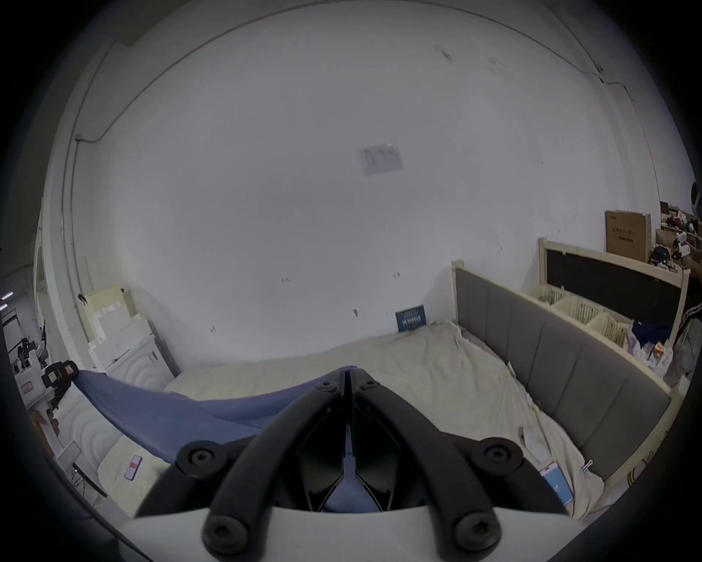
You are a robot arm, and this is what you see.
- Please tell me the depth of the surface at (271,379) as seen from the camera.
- 0.978m
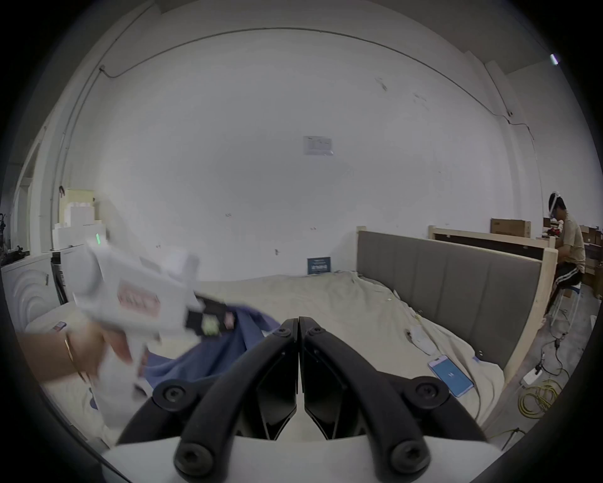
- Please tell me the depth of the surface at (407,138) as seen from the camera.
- 1.283m
